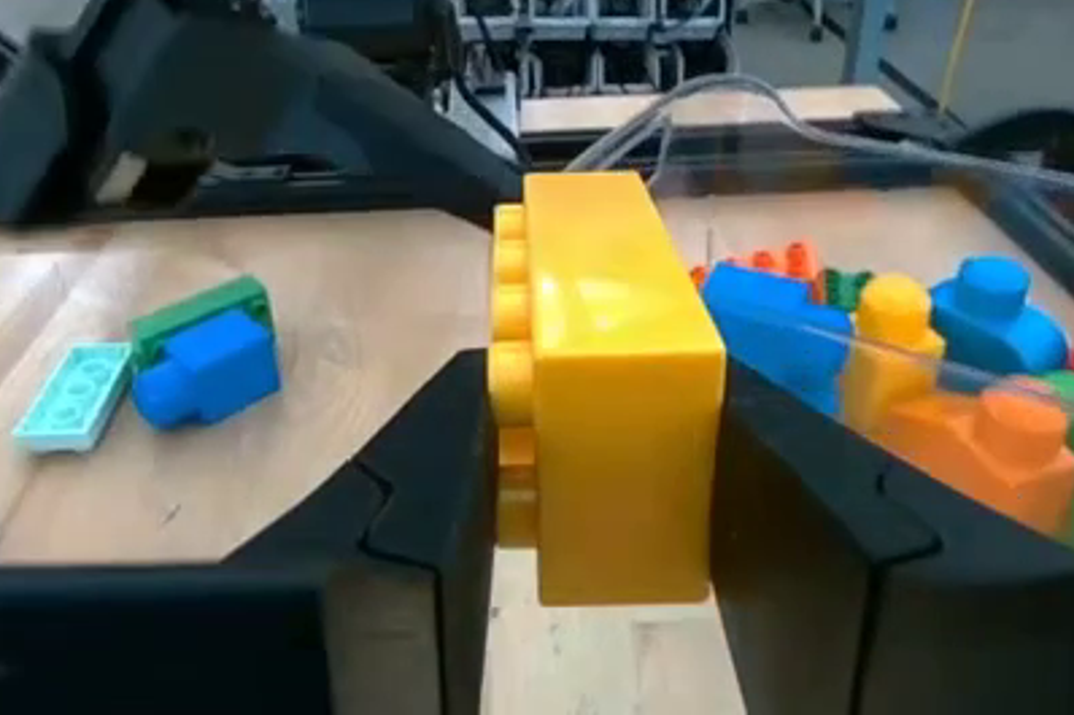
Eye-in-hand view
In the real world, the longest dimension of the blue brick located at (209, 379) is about 63 mm.
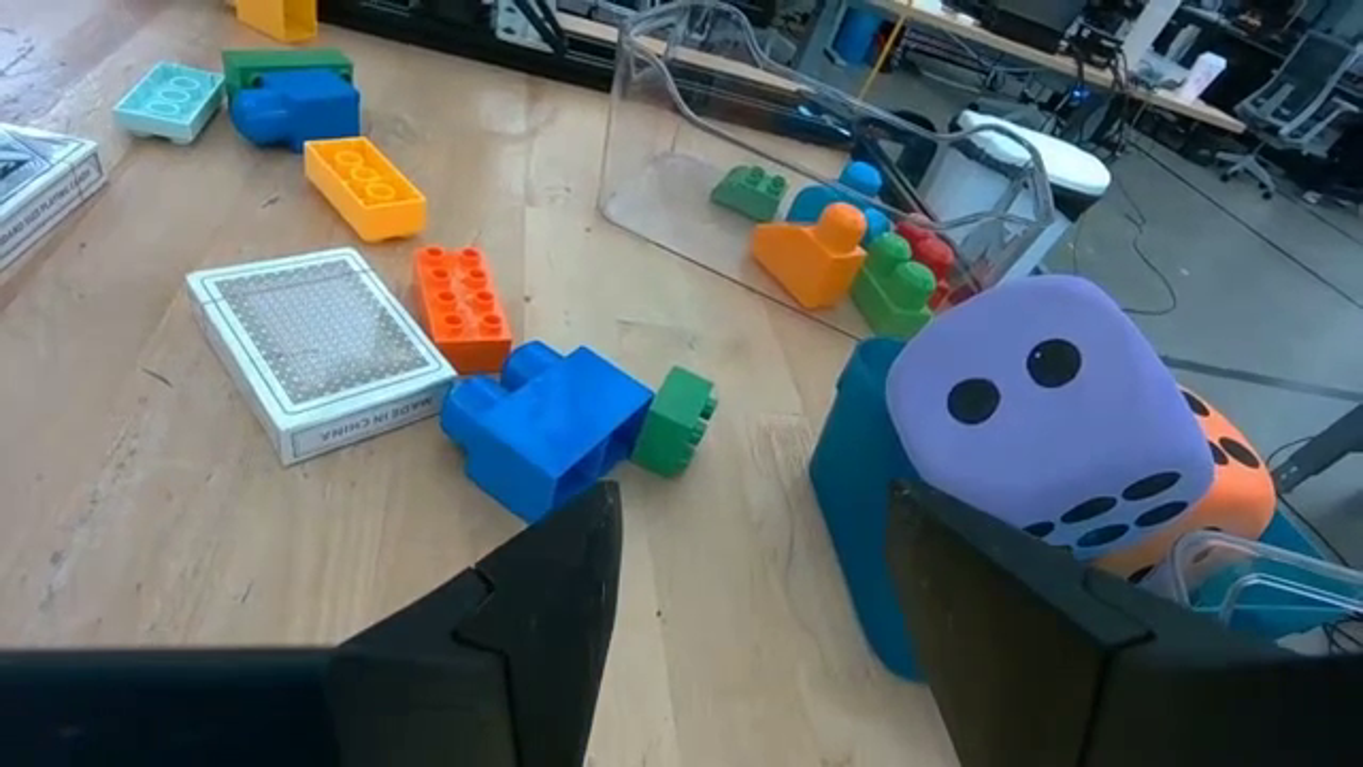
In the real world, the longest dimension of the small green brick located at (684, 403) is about 43 mm.
